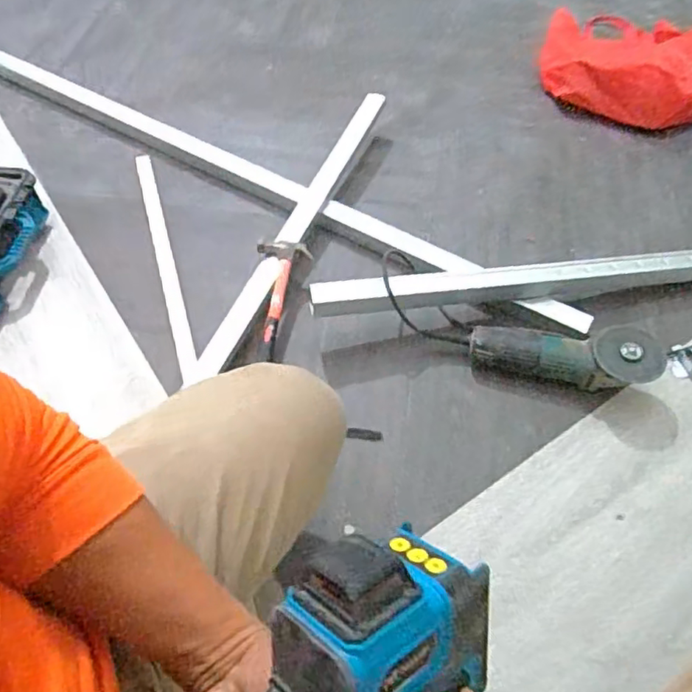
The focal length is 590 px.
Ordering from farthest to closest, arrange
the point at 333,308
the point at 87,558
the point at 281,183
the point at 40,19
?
the point at 40,19 > the point at 281,183 > the point at 333,308 > the point at 87,558

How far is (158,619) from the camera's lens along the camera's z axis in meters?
0.386

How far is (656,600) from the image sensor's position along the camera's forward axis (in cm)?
73.5

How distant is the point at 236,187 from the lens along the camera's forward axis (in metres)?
1.149

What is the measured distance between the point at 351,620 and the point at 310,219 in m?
0.873

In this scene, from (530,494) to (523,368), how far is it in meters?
0.186

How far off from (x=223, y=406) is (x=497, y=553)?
0.430 meters

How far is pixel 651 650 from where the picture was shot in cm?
70.8

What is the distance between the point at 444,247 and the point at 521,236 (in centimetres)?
13.7

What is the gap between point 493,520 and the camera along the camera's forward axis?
2.636ft

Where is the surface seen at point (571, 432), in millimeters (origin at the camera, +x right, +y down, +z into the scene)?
(332, 127, 873)

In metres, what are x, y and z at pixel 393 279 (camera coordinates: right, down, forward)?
(0.074, -0.102, 0.915)

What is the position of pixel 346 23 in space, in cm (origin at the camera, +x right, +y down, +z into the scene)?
(0.2, -81.0, 151.2)

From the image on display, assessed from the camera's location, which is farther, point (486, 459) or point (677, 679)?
point (486, 459)

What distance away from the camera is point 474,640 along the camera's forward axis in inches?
11.81

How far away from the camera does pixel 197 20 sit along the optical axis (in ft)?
5.244

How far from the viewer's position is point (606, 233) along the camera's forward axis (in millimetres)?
1036

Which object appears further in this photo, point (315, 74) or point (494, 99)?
point (315, 74)

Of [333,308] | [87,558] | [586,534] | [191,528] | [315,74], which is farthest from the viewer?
[315,74]

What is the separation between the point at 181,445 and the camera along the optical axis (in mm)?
553

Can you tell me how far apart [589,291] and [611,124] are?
0.487 metres

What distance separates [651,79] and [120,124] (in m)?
1.053

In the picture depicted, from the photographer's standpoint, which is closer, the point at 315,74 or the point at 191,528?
the point at 191,528
